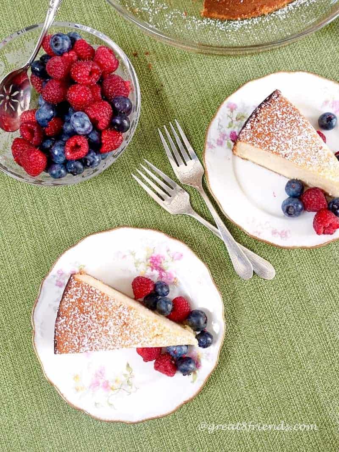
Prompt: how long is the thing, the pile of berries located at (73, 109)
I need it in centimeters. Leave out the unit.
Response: 11.4

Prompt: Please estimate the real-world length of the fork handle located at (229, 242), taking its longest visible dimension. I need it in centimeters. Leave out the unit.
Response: 9.5

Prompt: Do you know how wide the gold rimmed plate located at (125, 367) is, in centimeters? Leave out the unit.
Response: 18.0

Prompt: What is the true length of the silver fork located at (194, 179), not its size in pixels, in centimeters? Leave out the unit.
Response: 16.1

